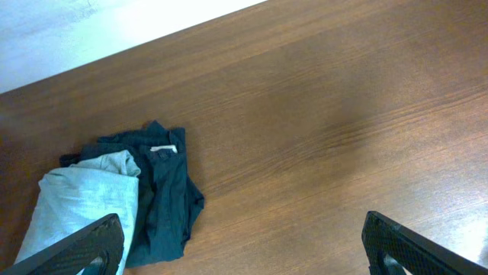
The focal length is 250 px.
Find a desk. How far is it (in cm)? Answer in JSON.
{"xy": [320, 99], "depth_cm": 52.5}
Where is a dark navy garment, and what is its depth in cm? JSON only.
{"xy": [168, 183], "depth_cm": 42.9}
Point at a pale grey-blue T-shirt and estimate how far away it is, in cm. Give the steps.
Location: (80, 199)
Opposite edges: (37, 203), (136, 214)
Apparent span = √((136 - 37)² + (214 - 203)²) = 100 px
Physical span ≈ 16.9 cm
Distance from the camera = focal length · physical span / apparent span = 250 · 16.9 / 100 = 42.2 cm
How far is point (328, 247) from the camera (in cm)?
43.4
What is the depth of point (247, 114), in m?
0.53
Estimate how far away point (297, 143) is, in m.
0.50
